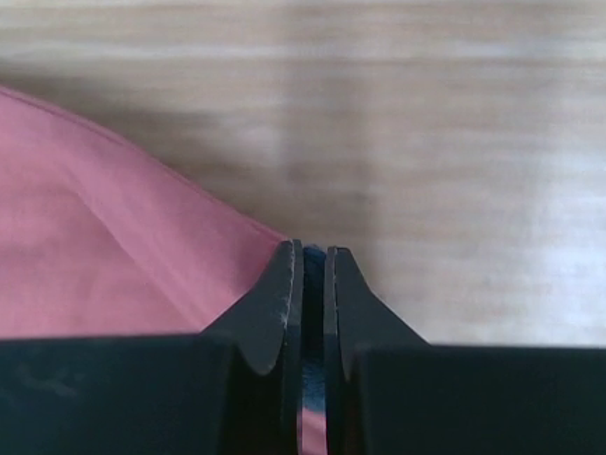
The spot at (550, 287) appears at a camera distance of 17.1 cm.
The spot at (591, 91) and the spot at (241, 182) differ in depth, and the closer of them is the spot at (591, 91).
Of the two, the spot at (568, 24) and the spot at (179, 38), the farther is the spot at (179, 38).
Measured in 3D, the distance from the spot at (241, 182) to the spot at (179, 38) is 5.1 cm.
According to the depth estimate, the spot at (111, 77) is 18.3 cm from the camera.
